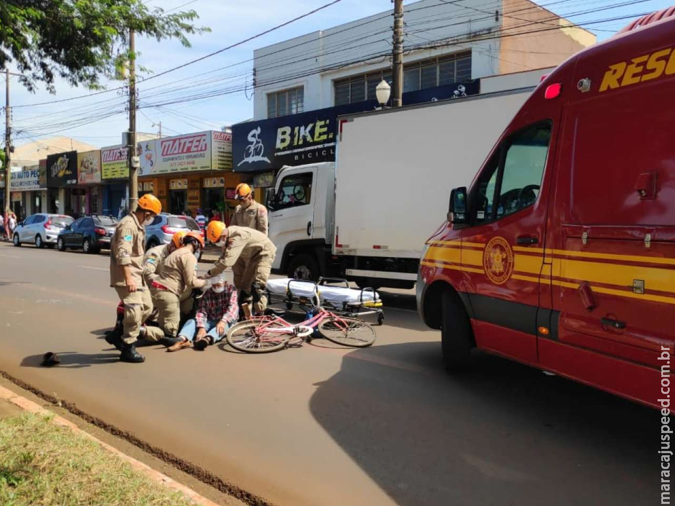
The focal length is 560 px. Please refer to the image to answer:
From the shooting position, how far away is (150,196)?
18.3 ft

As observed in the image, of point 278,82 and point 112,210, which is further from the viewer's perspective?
point 112,210

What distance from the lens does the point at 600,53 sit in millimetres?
3806

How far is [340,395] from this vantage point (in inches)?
191

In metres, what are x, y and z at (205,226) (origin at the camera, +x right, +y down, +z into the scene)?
(-5.45, -1.11, 23.18)

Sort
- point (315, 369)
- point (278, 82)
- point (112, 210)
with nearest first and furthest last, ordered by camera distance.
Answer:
point (315, 369), point (278, 82), point (112, 210)

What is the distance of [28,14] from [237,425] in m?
7.42

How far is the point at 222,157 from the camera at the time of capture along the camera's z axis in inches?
964

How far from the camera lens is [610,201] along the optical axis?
356 cm

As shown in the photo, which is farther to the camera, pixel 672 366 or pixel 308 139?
pixel 308 139

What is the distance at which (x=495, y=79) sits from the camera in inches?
612

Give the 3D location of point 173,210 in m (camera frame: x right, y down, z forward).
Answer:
(-8.54, -2.23, 29.27)

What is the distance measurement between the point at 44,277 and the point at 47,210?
96.9 ft

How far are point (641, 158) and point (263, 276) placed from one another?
4.80m

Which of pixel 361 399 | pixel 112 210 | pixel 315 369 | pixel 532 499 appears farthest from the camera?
pixel 112 210

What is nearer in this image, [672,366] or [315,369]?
[672,366]

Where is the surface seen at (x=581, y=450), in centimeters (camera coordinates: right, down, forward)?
(163, 132, 375)

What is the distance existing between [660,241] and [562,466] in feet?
4.93

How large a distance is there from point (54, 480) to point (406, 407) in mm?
2560

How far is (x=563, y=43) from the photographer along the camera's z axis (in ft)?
66.5

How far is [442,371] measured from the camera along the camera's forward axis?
5517 mm

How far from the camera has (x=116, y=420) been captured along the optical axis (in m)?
4.39

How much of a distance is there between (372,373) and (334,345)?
1212mm
